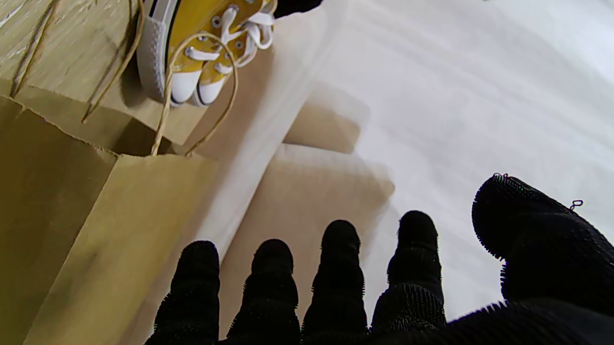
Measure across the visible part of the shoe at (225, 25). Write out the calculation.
Actual span ≈ 12.7 cm
Endpoints: (148, 13), (271, 32)
Span in the image = √((271 - 148)² + (32 - 13)²) = 124 px
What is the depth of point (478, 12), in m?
0.742
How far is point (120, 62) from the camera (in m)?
0.266
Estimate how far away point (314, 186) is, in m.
0.557
